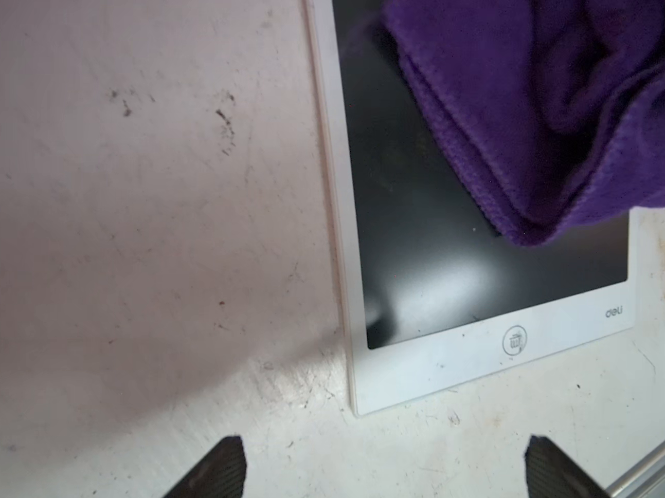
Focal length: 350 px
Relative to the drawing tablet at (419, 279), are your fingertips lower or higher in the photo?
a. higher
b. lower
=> b
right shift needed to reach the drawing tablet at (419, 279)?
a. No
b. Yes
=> b
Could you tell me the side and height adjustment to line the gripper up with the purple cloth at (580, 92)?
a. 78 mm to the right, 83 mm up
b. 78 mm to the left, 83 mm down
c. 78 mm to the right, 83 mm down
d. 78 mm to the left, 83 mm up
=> a
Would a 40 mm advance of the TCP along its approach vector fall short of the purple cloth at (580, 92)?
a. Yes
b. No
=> a
